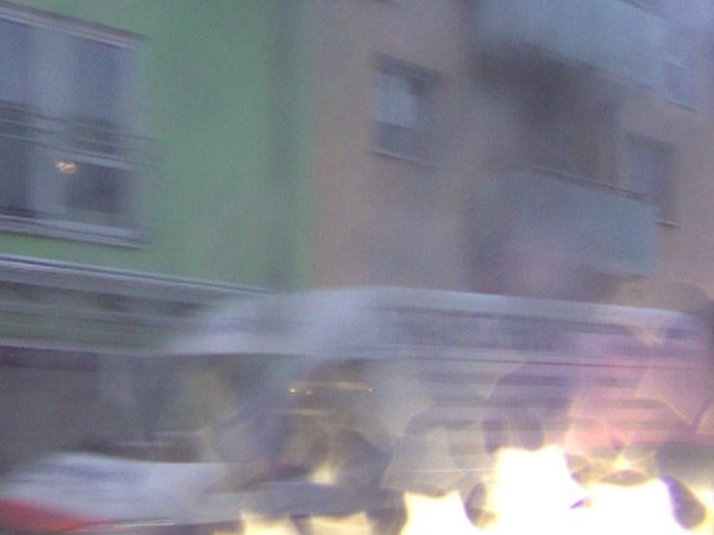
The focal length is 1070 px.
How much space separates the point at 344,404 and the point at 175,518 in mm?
1601

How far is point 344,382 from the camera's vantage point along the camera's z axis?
23.3ft

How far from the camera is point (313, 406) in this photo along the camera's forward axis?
701 centimetres

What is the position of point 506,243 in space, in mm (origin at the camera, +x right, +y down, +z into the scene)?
(1957, -264, 15727)

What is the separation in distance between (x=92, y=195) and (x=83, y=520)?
5.70 m

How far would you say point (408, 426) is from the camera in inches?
293

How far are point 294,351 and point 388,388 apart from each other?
81 centimetres

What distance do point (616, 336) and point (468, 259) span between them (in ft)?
23.3

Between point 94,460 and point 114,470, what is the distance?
292 millimetres

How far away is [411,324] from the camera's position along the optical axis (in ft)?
25.0

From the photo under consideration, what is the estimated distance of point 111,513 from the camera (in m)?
5.93

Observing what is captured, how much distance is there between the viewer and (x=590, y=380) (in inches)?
346

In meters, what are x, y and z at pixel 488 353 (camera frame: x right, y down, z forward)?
(0.91, 0.61, 8.08)

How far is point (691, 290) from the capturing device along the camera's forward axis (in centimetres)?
2038

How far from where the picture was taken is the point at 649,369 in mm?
9382

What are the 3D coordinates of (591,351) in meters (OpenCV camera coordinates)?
(1.75, 0.65, 8.91)

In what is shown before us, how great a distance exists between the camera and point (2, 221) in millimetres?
10139

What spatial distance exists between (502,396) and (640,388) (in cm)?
163
